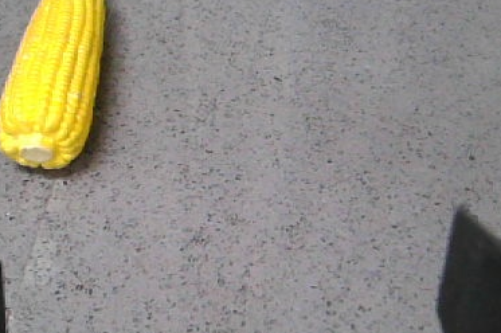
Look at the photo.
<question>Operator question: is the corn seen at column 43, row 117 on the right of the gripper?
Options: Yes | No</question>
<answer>No</answer>
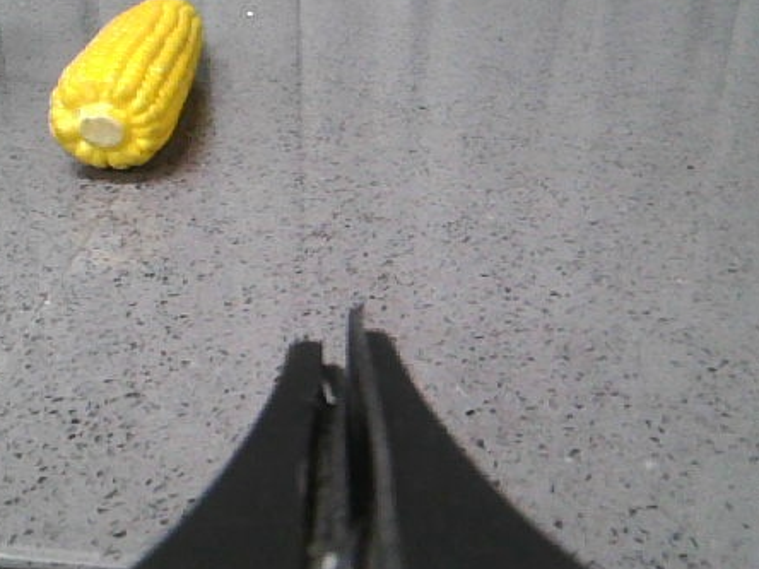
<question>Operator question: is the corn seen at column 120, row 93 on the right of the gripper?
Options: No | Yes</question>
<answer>No</answer>
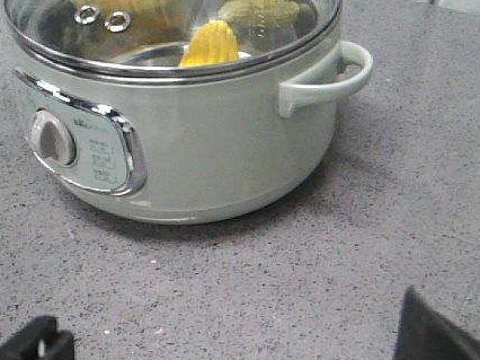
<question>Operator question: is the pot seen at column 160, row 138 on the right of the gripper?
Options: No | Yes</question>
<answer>No</answer>
